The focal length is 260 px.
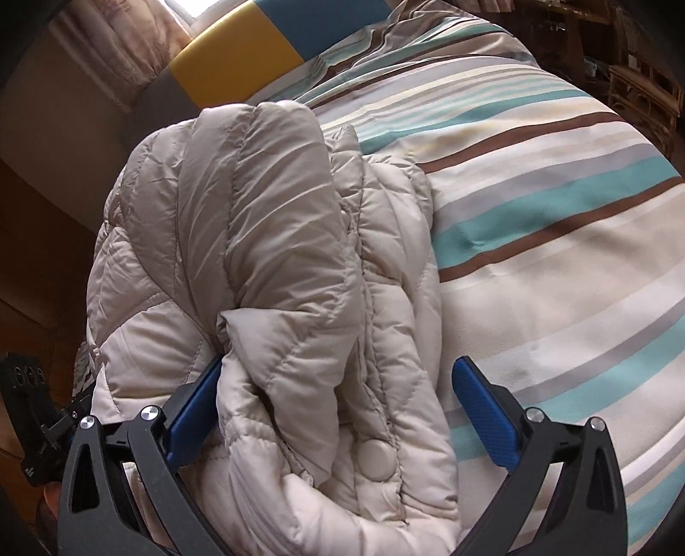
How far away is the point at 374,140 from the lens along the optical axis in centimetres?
20.9

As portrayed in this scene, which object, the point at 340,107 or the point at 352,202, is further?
the point at 340,107

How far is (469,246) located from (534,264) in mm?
38

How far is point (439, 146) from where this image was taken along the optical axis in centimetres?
17.0

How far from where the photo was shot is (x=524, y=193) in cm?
12.4

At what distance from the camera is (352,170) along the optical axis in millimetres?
121

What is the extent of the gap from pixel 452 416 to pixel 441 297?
5.9 cm

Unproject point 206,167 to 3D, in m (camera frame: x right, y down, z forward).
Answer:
(-0.052, -0.047, 0.087)

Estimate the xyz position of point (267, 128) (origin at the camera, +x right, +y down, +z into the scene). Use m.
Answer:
(-0.027, -0.059, 0.084)

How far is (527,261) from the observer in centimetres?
11.2

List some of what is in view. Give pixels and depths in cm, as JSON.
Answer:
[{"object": "beige puffer jacket", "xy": [266, 265], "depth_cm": 8.1}, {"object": "striped bedcover", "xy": [556, 239], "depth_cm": 10.7}]

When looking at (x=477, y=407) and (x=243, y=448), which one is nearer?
(x=243, y=448)

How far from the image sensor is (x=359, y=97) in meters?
0.265

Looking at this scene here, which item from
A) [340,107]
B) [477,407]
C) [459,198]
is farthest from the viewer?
[340,107]

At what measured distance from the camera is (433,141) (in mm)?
175

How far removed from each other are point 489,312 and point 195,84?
1.043 m

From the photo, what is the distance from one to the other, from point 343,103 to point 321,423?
0.339 m

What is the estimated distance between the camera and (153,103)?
0.621 meters
